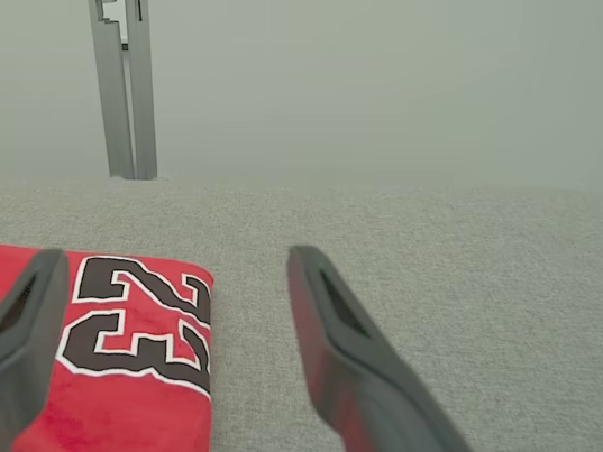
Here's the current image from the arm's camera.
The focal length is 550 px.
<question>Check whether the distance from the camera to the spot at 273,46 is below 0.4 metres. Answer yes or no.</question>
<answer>No</answer>
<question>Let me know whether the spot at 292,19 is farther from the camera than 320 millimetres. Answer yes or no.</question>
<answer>Yes</answer>
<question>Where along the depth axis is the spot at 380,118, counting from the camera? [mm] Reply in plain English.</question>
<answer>Along the camera's viewing axis, the spot at 380,118 is 817 millimetres out.</answer>
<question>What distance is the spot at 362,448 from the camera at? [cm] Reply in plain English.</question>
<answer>The estimated depth of the spot at 362,448 from the camera is 7.8 centimetres.</answer>
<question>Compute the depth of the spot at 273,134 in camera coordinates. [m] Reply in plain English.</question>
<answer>The spot at 273,134 appears at a camera distance of 0.816 metres.</answer>
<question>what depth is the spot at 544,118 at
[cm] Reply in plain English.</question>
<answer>Seen from the camera, the spot at 544,118 lies at a depth of 83.5 centimetres.</answer>
